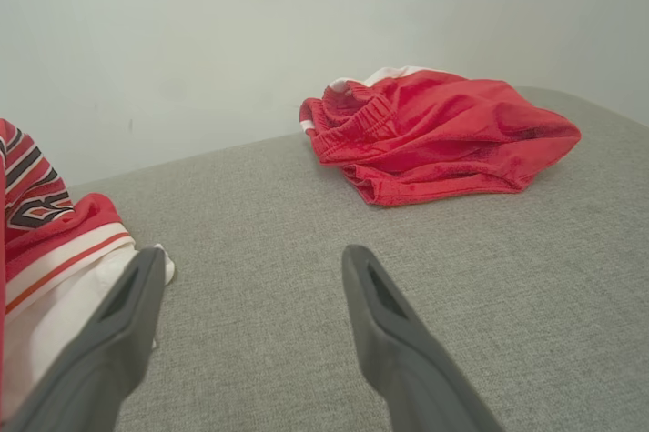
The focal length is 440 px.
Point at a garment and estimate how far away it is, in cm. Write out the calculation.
Location: (429, 135)
Edges: (312, 145), (564, 117)
Size in pixels = sqrt((564 - 312)**2 + (145 - 117)**2) = 254 px
True size ~ 15.2 cm
Distance from the camera = focal length * true size / size in pixels = 440 * 15.2 / 254 = 26.3 cm
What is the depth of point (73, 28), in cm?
48.7
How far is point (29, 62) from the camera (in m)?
0.499
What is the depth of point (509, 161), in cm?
25.9
